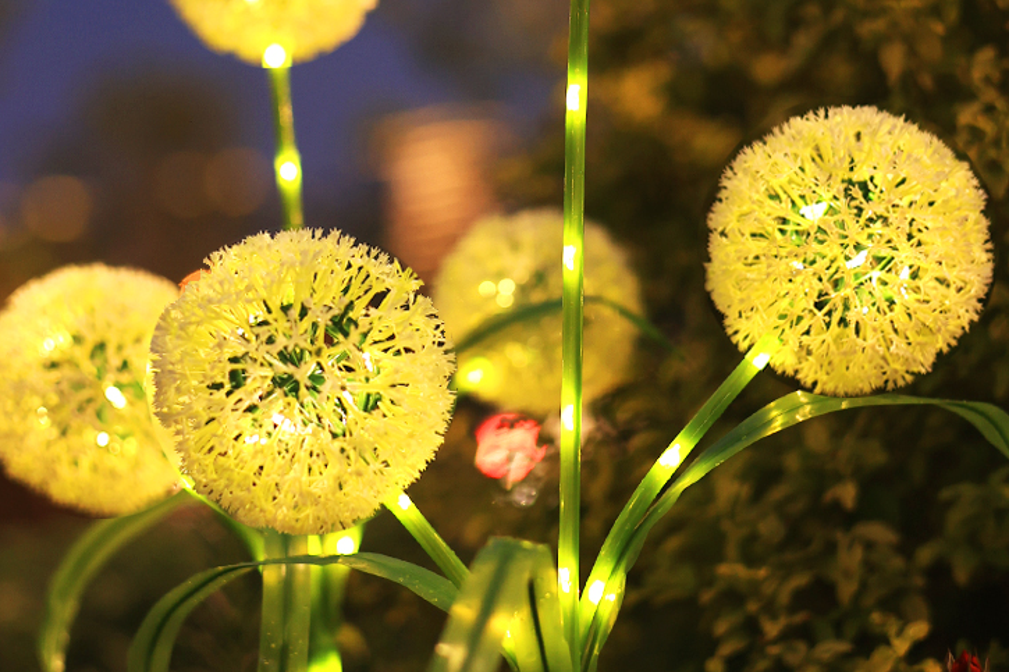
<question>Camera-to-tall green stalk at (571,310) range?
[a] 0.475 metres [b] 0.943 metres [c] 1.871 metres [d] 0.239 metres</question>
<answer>[a]</answer>
